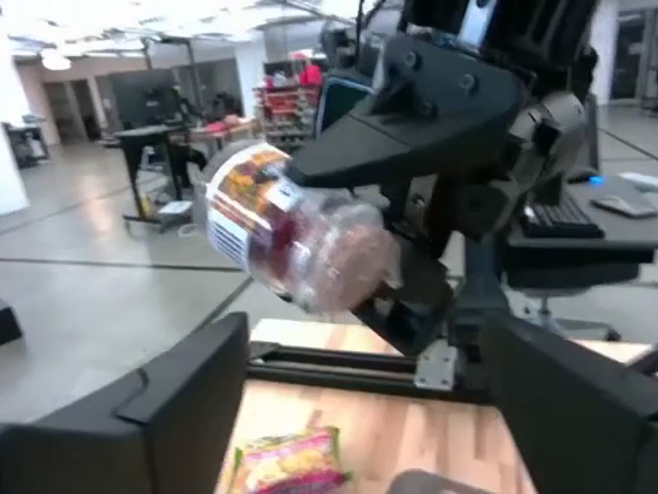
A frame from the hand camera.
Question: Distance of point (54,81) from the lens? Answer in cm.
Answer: 563.4 centimetres

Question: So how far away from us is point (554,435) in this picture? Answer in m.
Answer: 0.078 metres

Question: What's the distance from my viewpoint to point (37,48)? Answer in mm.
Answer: 5284 millimetres

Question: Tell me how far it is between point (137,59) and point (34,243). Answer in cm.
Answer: 275.9 centimetres

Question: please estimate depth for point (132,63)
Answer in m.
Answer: 5.651 metres

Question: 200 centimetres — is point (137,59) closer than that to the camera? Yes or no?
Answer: no

